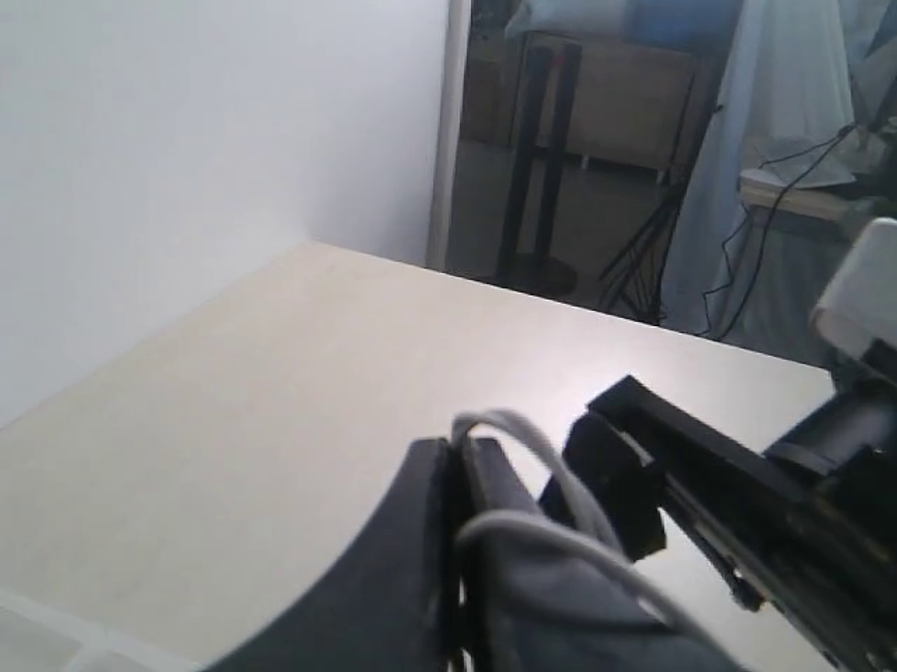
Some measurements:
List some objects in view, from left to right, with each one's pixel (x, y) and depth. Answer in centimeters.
1. black stand: [537, 273], 272.2 cm
2. black tripod: [632, 279], 258.6 cm
3. wooden cabinet: [635, 104], 362.9 cm
4. light blue curtain: [786, 74], 195.6 cm

